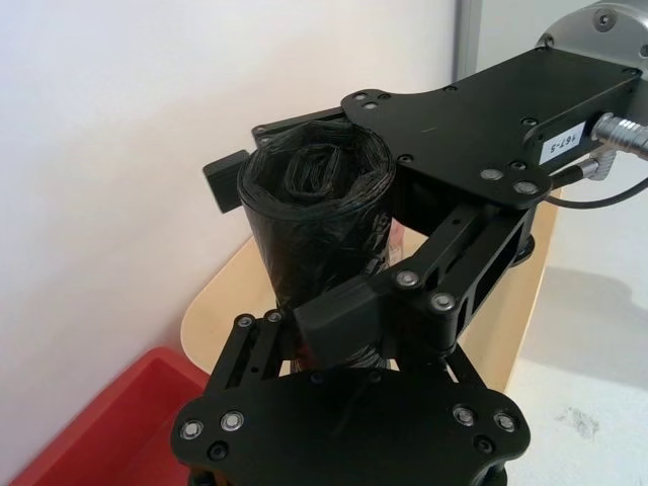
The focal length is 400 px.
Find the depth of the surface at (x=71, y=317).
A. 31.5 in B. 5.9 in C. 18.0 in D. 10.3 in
D
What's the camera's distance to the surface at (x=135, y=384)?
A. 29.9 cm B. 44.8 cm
A
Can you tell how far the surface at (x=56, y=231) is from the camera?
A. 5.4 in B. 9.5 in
B
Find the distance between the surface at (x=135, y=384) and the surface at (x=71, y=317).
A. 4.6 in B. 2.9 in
B
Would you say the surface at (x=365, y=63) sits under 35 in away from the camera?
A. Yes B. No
A
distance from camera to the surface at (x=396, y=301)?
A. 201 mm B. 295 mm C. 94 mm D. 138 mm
C
